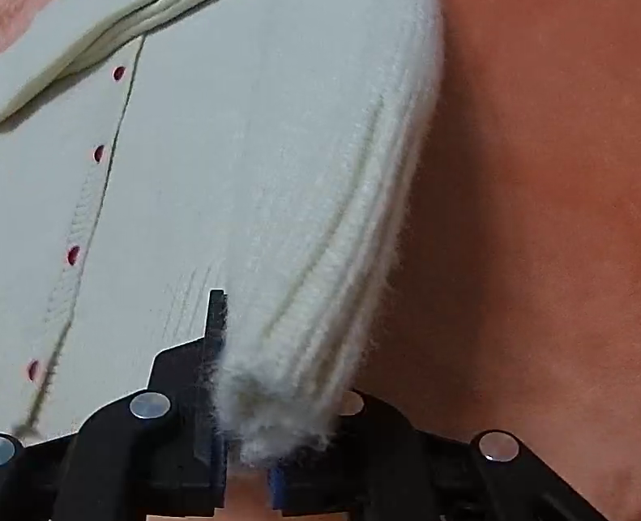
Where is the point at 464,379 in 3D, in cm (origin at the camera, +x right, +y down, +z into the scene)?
(5.5, 4.6, 18.1)

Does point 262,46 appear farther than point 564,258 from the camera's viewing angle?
Yes

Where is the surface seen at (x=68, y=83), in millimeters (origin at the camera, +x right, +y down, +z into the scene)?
(-215, -149, 372)

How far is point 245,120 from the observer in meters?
0.24

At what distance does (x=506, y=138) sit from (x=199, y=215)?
0.476ft

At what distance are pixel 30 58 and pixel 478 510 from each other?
20.20 inches

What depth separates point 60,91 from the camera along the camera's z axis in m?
0.38

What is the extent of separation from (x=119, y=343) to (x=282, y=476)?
0.17 meters

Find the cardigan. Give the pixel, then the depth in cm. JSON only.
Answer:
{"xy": [240, 125], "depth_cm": 24.2}

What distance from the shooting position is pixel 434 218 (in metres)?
0.21

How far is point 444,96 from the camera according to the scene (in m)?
0.23

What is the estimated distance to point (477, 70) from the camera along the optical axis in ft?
0.72

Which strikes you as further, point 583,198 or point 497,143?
point 497,143

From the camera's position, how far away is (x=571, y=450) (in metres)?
0.15

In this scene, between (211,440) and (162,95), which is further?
(162,95)

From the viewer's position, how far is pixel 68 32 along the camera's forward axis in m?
0.38

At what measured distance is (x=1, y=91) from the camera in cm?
40.9

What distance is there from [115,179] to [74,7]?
0.898 ft
